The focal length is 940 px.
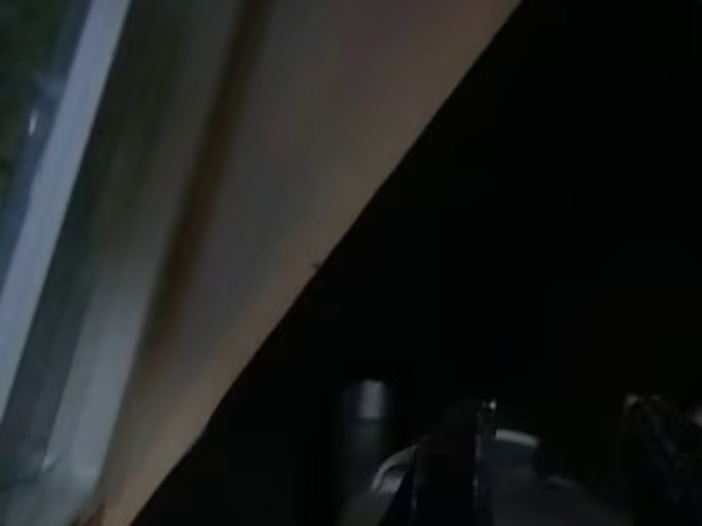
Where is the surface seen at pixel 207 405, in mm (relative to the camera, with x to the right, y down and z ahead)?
(-91, 92, 615)

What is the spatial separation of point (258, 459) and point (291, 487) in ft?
0.093

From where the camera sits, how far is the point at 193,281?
0.626 meters

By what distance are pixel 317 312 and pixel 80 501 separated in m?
0.195

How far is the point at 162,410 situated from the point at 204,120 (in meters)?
0.184

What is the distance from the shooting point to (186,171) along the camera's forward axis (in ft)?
1.843

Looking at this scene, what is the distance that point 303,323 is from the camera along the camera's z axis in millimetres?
628

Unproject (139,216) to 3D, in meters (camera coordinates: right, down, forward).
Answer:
(-0.115, -0.025, 0.543)

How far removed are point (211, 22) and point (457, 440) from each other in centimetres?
51.1

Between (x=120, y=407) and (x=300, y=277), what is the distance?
0.149 metres

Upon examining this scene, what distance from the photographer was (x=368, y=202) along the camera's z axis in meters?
0.648

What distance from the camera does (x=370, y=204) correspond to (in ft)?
2.116

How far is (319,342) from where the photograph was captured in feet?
2.053

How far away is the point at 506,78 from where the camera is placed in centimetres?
66.4

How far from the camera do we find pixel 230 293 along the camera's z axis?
0.628 meters

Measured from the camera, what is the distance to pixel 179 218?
616 mm

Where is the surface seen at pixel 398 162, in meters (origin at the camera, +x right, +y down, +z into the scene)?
(0.034, -0.069, 0.653)
